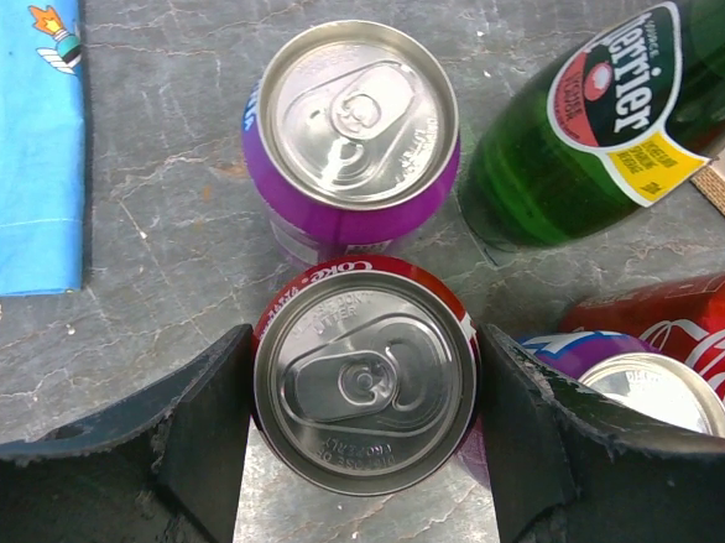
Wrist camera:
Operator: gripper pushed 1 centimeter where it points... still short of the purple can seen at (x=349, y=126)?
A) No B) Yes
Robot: B
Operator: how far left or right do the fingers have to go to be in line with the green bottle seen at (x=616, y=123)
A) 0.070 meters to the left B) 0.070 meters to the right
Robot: B
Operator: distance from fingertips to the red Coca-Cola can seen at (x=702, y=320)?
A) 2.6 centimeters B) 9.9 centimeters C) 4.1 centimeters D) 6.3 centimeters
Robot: B
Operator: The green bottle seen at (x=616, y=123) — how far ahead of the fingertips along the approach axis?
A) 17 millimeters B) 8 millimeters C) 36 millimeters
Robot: C
